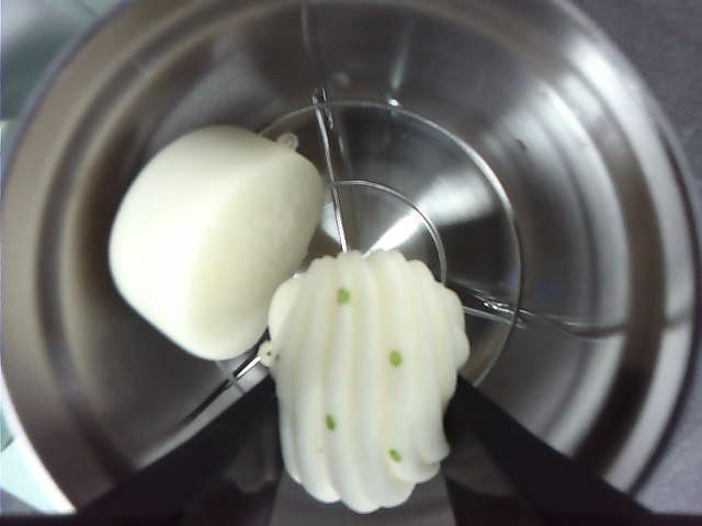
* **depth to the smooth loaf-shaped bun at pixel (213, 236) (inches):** 4.3
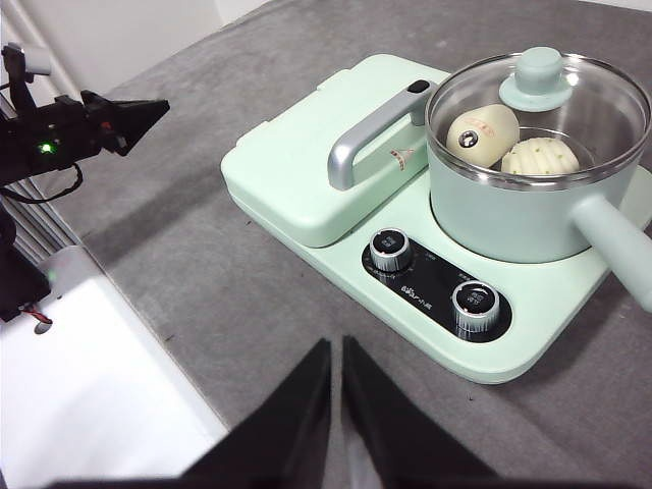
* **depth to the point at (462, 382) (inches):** 14.4
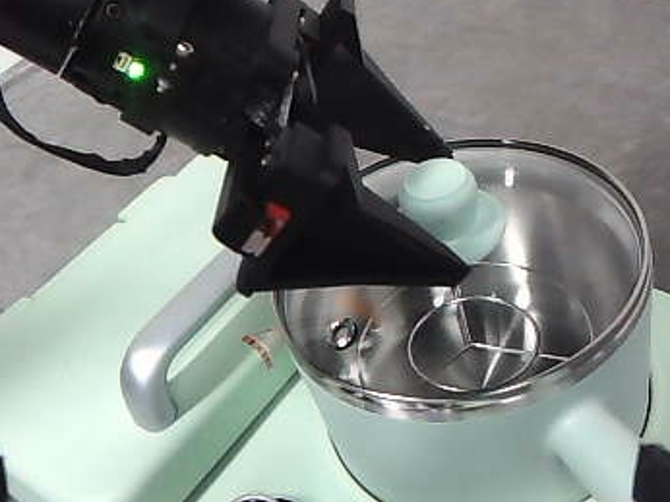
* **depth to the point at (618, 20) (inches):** 28.6
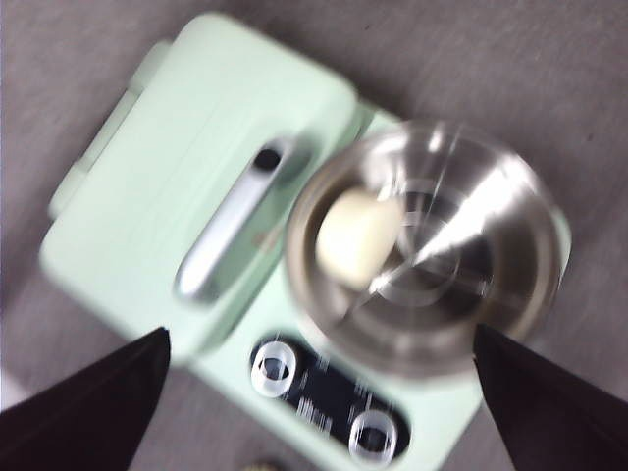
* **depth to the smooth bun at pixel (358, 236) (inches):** 10.1
